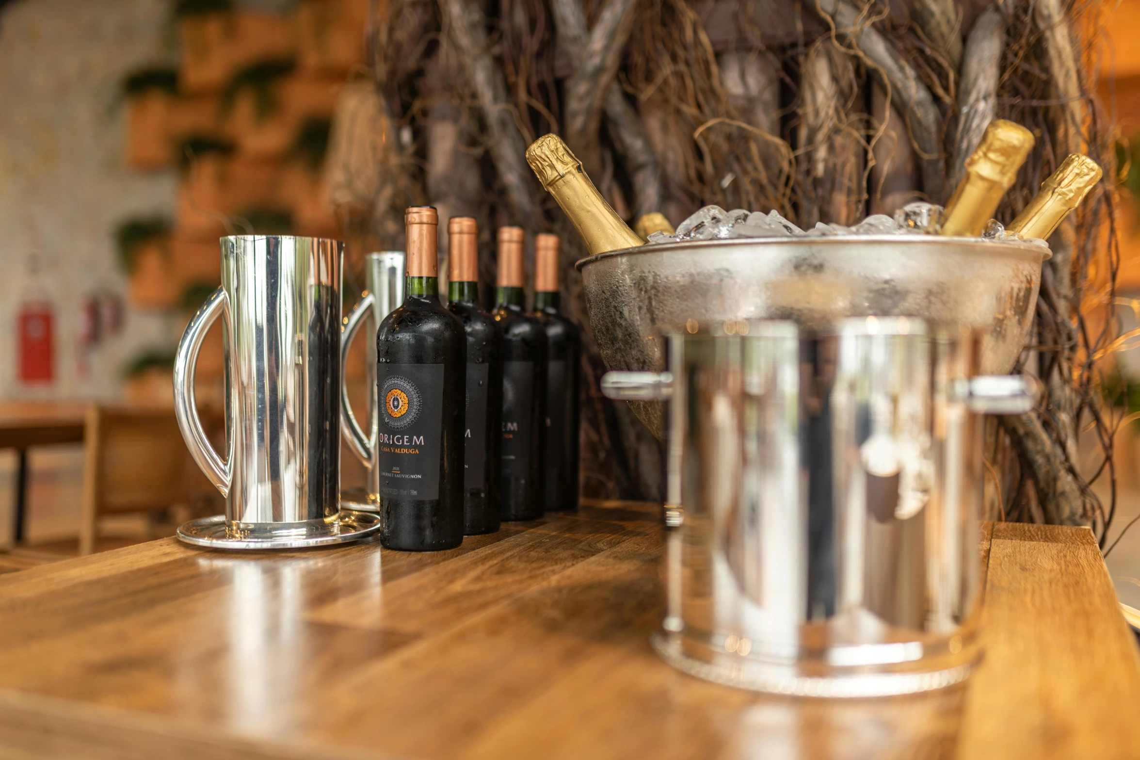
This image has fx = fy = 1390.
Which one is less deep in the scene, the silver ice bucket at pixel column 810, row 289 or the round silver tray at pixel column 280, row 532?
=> silver ice bucket
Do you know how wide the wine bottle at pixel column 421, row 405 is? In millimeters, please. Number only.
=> 75
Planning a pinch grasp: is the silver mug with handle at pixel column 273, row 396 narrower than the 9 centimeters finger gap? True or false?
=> false
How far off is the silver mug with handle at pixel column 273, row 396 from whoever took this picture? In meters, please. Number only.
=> 1.332
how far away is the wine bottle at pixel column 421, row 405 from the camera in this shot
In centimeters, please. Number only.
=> 126.1
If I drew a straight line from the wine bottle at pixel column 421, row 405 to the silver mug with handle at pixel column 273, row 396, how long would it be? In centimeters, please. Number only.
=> 16.5
